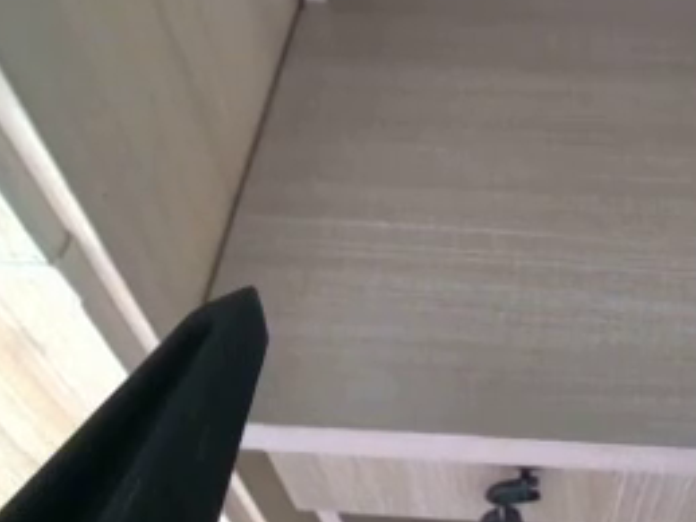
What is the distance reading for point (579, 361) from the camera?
42.2 centimetres

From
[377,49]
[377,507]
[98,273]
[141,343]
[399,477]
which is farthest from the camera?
[377,49]

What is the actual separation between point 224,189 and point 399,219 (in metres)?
0.095

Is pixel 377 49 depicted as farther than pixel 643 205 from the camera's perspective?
Yes

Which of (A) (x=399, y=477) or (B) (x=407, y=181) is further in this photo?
(B) (x=407, y=181)

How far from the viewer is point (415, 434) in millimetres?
410

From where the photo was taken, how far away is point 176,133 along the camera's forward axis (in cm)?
44.4

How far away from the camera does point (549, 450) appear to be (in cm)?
40.0

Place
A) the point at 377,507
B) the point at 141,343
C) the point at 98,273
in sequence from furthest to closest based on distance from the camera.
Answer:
1. the point at 377,507
2. the point at 141,343
3. the point at 98,273

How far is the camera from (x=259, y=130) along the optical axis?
0.555 metres

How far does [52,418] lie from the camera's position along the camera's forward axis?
1.531 ft

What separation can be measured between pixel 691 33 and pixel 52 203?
1.363 ft

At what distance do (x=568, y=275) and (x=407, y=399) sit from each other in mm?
111

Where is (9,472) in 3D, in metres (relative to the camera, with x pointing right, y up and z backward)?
(-0.185, -0.119, -0.526)

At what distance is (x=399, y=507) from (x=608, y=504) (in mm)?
122

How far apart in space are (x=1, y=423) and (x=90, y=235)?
0.154 meters

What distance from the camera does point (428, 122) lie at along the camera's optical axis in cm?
54.2

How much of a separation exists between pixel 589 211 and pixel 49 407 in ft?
0.969

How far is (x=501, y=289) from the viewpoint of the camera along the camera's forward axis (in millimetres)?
457

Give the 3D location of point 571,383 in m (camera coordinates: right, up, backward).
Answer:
(0.108, -0.059, -0.415)

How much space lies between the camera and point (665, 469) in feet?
1.295

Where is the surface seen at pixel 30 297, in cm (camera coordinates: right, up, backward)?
(-12.4, -1.6, -38.3)

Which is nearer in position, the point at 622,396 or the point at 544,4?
the point at 622,396
